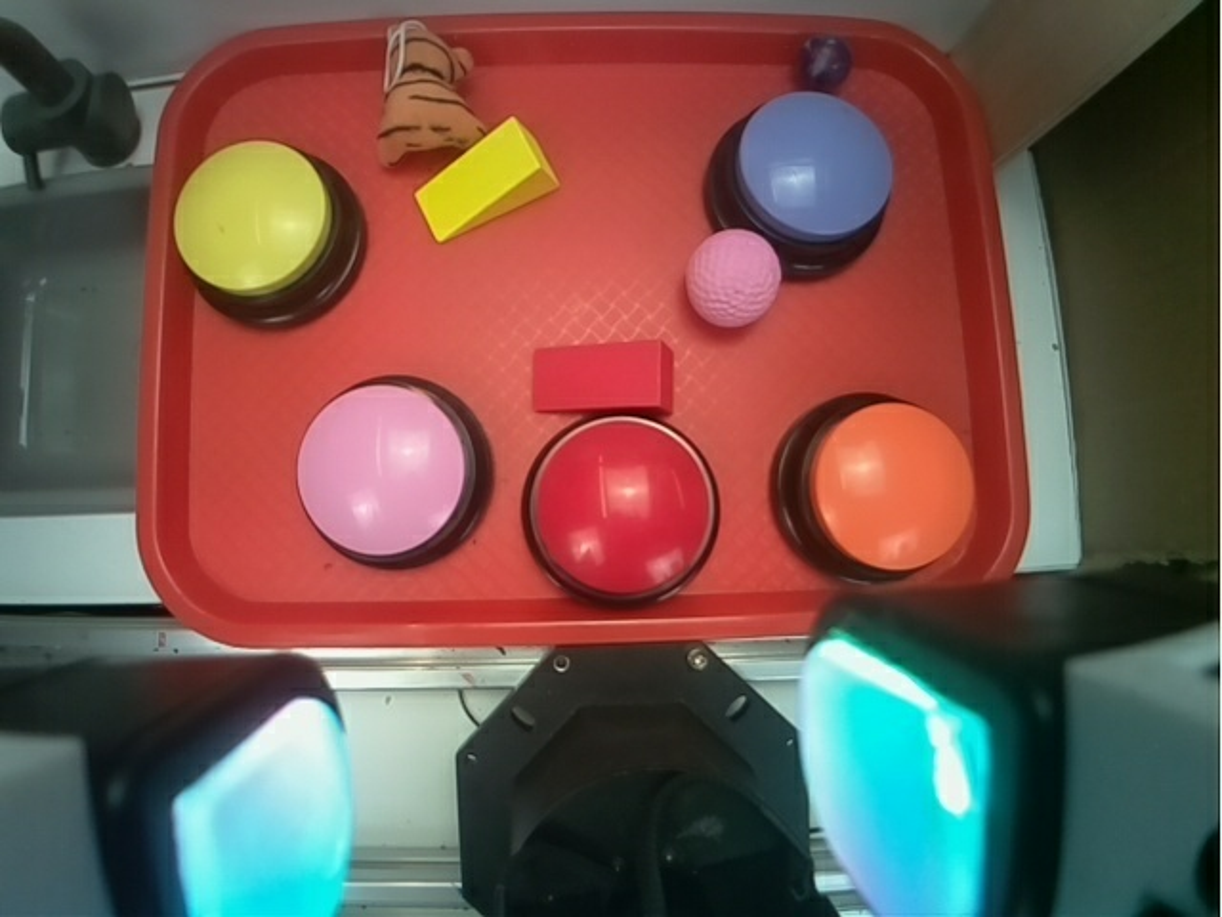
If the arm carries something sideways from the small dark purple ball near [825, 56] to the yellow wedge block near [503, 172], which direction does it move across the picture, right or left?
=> left
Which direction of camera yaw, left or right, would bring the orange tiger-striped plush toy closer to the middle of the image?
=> left
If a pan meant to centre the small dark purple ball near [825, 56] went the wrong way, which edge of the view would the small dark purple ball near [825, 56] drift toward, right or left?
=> right
